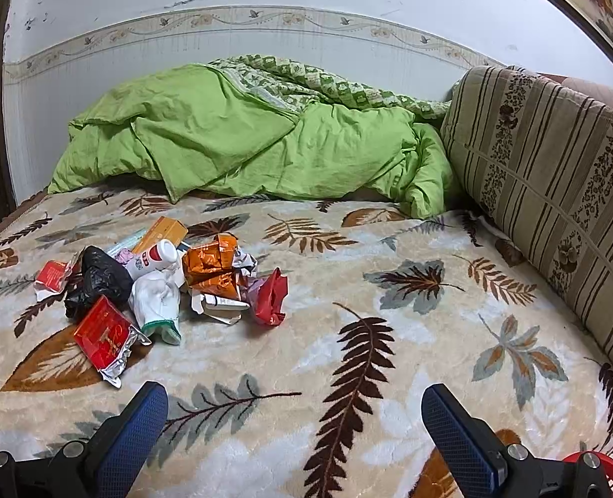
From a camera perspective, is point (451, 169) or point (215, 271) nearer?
point (215, 271)

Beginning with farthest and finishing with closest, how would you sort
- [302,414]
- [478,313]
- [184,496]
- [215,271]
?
[478,313] > [215,271] > [302,414] > [184,496]

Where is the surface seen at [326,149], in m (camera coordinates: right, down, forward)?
(0.047, -0.234, 0.695)

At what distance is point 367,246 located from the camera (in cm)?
49.7

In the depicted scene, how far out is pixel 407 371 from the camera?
0.260m

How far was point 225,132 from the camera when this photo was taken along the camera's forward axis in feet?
2.100

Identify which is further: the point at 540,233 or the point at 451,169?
the point at 451,169

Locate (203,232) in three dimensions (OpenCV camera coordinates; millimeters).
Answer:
(-170, -31, 493)

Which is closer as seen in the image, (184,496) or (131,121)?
(184,496)

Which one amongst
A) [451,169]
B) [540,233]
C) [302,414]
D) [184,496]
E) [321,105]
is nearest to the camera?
[184,496]

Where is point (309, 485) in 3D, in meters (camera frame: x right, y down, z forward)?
(0.004, 0.159, 0.163)

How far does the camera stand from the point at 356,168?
68.7 cm

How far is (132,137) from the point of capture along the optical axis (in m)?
0.596

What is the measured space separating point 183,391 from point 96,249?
0.186 m

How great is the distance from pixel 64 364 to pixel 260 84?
0.727 m

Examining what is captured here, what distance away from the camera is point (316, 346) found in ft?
0.938

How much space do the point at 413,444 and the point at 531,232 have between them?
507 mm

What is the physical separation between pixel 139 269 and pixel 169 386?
0.464ft

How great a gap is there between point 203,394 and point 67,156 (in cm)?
82.2

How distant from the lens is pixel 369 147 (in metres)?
0.684

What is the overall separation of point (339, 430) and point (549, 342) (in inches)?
12.89

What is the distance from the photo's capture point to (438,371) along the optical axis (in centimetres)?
26.1

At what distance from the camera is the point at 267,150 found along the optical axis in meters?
0.695
